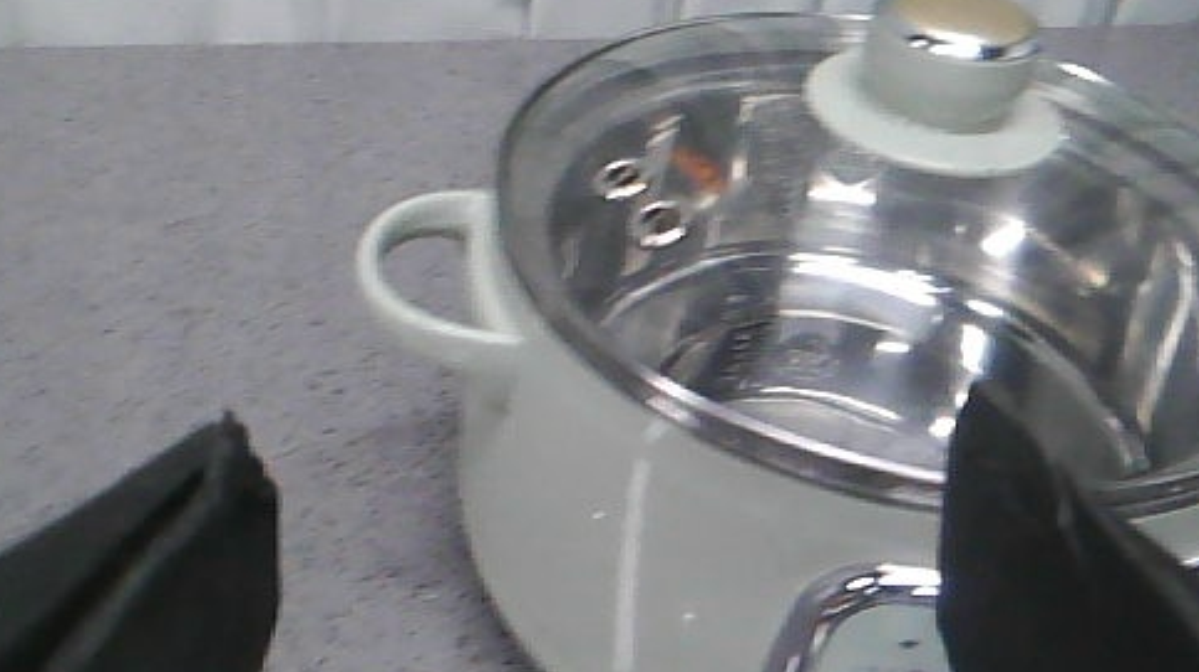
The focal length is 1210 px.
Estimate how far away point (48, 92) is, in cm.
62.7
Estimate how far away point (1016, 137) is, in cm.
31.8
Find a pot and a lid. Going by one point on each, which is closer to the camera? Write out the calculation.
Pot: pixel (758, 239), depth ≈ 44.9 cm
Lid: pixel (1128, 274), depth ≈ 39.9 cm
Compare the depths: 39.9 < 44.9
Answer: lid
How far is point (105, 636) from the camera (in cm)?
7.9
